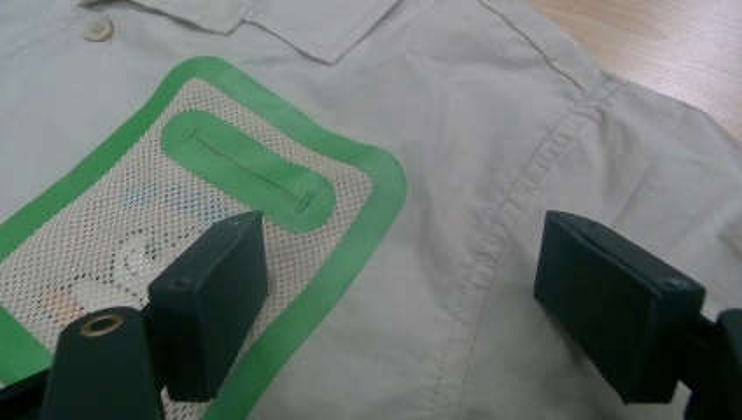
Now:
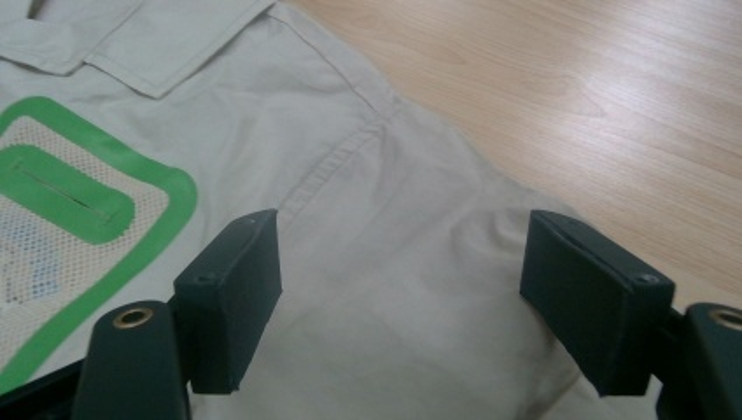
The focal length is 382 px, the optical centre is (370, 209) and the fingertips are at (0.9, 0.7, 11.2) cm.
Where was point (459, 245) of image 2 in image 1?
[732, 256]
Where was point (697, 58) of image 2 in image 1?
out of view
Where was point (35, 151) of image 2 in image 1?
[210, 118]
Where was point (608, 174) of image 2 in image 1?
out of view
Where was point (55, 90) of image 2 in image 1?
[222, 49]
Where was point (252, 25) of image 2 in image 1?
out of view
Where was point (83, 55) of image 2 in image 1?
[241, 12]
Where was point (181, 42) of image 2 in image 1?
[347, 1]
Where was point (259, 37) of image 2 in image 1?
out of view
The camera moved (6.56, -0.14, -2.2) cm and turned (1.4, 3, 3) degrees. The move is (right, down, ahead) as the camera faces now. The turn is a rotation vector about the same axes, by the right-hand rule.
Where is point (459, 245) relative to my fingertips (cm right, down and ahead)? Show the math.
In image 1: (732, 256)
Lens distortion: small
Corrected for the turn = (732, 256) rotated by (-1.4, -3, -3) degrees = (699, 245)
Shift in x = 699 - 459 = 240 px
Pixels from centre = 699 - 370 = 329 px
Depth = (focal length * move right - pixels from centre * move ahead) / shift = (382 * 6.56 - 329 * (-2.2)) / 240 = (2505.92 - (-723.8)) / 240 = 3229.72 / 240 = 13.5 cm
Right of the camera = (x - centre x) * depth / focal length = (459 - 370) * 13.5 / 382 = 3.1 cm
Down from the camera = (y - centre y) * depth / focal length = (245 - 209) * 13.5 / 382 = 1.3 cm
From the fingertips = (right, down, depth) - fingertips = (3.1, 1.3, 13.5) - (0.9, 0.7, 11.2) = (2.2, 0.6, 2.3) cm
Is that point where the fingertips would close? no
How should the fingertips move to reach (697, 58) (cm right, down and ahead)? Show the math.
In image 1: out of view, so can't triangulate
Depth ≈ 19.0 cm
Right of the camera ≈ 16.5 cm
Down from the camera ≈ -7.6 cm
From the fingertips = (right, down, depth) - fingertips = (16.5, -7.6, 19.0) - (0.9, 0.7, 11.2) = (15.6, -8.3, 7.8) cm
Is that point where the fingertips would close? no
